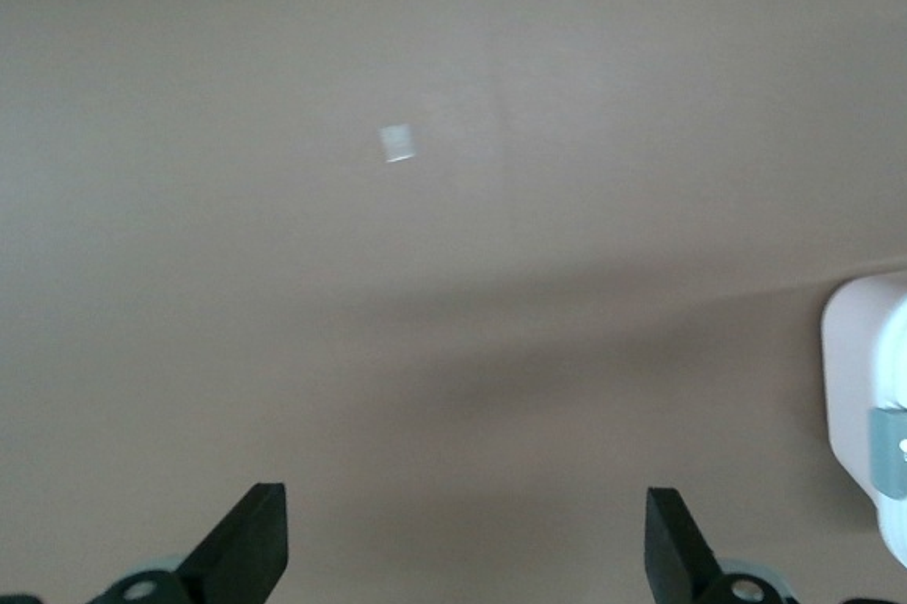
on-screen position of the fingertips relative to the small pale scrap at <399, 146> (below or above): below
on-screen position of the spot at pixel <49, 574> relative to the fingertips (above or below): below
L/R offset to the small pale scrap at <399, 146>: left: 86 mm
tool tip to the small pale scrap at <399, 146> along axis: 390 mm
